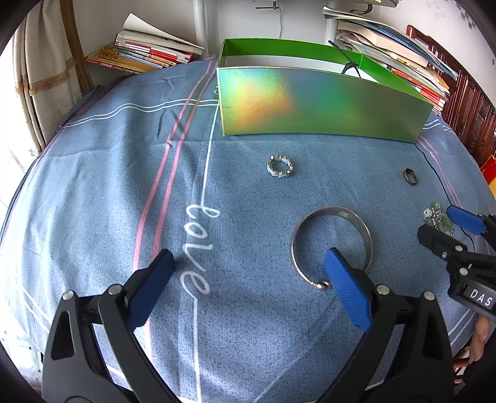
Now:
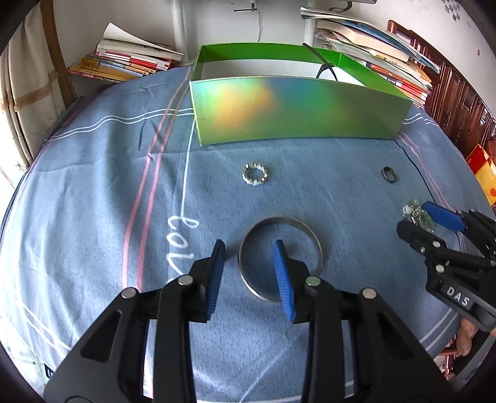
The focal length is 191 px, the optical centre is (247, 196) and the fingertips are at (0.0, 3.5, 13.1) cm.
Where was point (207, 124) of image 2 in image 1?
[232, 113]
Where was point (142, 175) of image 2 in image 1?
[160, 162]
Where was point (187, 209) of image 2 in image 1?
[208, 198]
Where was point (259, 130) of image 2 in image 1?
[285, 124]
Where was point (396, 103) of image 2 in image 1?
[417, 106]
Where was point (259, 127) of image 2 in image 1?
[285, 120]
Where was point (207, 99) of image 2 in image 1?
[234, 87]
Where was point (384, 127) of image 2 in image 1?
[405, 130]
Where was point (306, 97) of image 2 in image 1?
[332, 93]
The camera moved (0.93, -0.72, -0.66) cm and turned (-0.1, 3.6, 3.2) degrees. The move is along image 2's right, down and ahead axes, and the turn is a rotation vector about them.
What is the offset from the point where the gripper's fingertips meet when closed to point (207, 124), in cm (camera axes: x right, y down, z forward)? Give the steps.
Same point in image 1: (232, 113)
Lens distortion: small
Without the rotation = (232, 113) rotated by (0.1, -3.6, -3.2) degrees = (215, 113)
Parallax in y = 113 - 124 = -11 px
Pixels from centre = 113 - 196 = -83 px
Depth = (focal length · move down - pixels from centre · move ahead) / parallax = (191 · (-0.72) - (-83) · (-0.66)) / (-11) = (-137.52 - 54.78) / (-11) = -192.3 / (-11) = 17.5 cm
Right of the camera ≈ -3.9 cm
Down from the camera ≈ -7.1 cm
From the fingertips = (right, down, depth) - fingertips = (-3.9, -7.1, 17.5) - (0.0, 3.5, 13.1) = (-3.9, -10.6, 4.4) cm
If I closed now, would that point be between the fingertips? no
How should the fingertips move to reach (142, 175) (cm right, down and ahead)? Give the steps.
Same point in image 1: (160, 162)
Lens distortion: too large to triangulate
Depth ≈ 16.7 cm
Right of the camera ≈ -10.4 cm
Down from the camera ≈ -2.1 cm
From the fingertips = (right, down, depth) - fingertips = (-10.4, -2.1, 16.7) - (0.0, 3.5, 13.1) = (-10.4, -5.6, 3.6) cm
If I closed now, would that point be between the fingertips? no
